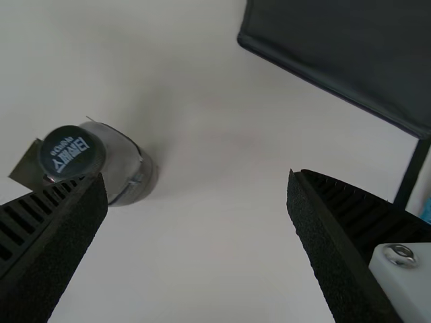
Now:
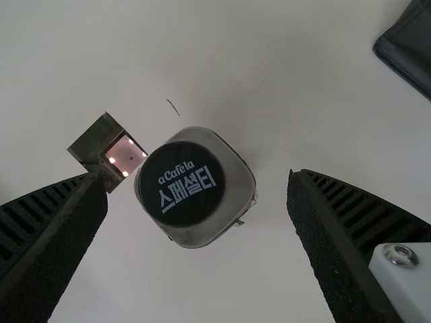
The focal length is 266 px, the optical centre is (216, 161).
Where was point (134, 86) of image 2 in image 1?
[54, 111]
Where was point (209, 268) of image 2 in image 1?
[147, 241]
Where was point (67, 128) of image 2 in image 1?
[2, 158]
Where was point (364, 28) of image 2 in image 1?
[228, 28]
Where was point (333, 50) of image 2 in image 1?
[208, 49]
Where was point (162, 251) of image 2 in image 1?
[106, 238]
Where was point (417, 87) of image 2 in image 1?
[276, 63]
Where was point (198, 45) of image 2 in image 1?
[101, 67]
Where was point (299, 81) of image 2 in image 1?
[187, 78]
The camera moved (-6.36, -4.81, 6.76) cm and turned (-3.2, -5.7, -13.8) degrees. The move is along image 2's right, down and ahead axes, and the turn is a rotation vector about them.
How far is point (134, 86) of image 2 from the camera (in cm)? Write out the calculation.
Match in image 1: (54, 111)
Lens distortion: small
With the camera's turn undone = (54, 111) rotated by (3.2, 5.7, 13.8) degrees = (103, 66)
Disparity in x = 103 − 134 = -31 px
Pixels from centre = 103 − 216 = -113 px
Depth = (focal length × move right − pixels from centre × move ahead) / disparity = (266 × (-6.36) − (-113) × 6.76) / (-31) = (-1691.76 − (-763.88)) / (-31) = -927.88 / (-31) = 29.9 cm
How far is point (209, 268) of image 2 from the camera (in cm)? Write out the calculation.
Match in image 1: (147, 241)
Lens distortion: small
With the camera's turn undone = (147, 241) rotated by (3.2, 5.7, 13.8) degrees = (161, 209)
Disparity in y = 209 − 268 = -59 px
Pixels from centre = 209 − 161 = 48 px
Depth = (focal length × move down − pixels from centre × move ahead) / disparity = (266 × (-4.81) − 48 × 6.76) / (-59) = (-1279.46 − 324.48) / (-59) = -1603.94 / (-59) = 27.2 cm
